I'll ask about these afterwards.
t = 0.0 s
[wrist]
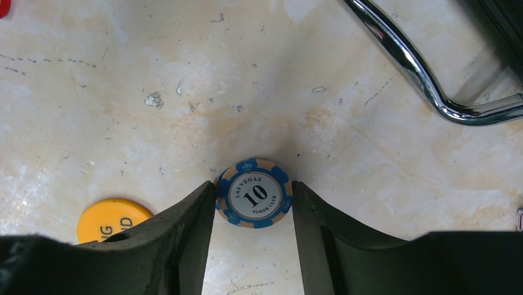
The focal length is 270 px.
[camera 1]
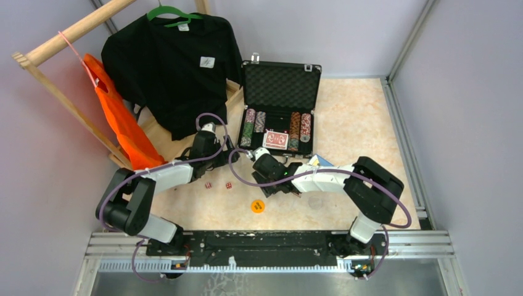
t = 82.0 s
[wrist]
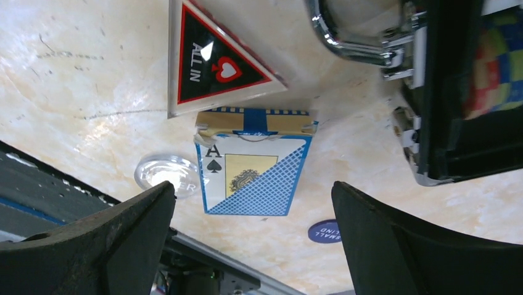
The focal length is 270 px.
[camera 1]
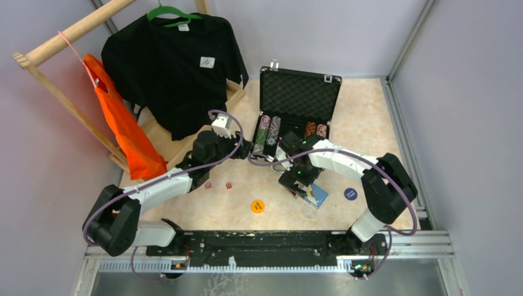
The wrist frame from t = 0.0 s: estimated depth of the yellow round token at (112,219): 154 millimetres
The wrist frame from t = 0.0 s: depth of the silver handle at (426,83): 128 millimetres
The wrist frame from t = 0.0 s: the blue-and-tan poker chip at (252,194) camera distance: 142 millimetres
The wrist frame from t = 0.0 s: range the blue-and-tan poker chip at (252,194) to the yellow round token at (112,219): 85 millimetres
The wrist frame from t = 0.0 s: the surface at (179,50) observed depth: 131 millimetres
